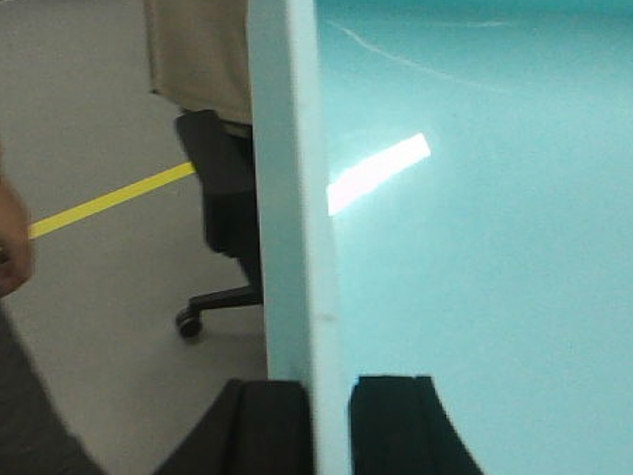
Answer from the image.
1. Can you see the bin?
Yes.
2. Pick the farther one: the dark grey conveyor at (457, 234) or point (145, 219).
Can't see any dark grey conveyor.
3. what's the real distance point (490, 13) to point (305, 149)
15 centimeters.
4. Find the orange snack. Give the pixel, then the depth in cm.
Not visible.
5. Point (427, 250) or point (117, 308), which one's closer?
Point (427, 250).
